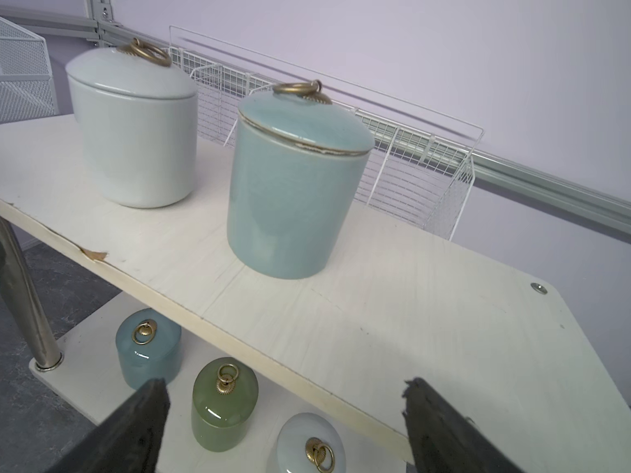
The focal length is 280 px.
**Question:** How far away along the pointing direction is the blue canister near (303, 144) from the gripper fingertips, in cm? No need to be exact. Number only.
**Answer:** 8

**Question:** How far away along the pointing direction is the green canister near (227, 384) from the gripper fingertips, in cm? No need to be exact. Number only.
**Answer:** 15

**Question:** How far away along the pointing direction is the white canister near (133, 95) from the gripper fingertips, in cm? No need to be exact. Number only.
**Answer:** 11

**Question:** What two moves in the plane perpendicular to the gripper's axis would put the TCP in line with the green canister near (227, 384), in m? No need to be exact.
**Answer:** left by 0.06 and down by 0.19

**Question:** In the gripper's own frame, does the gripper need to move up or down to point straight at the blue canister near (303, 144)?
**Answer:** up

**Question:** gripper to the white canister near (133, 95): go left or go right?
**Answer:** left

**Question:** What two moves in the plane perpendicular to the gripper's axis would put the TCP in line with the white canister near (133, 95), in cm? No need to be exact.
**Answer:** left by 9 and up by 9

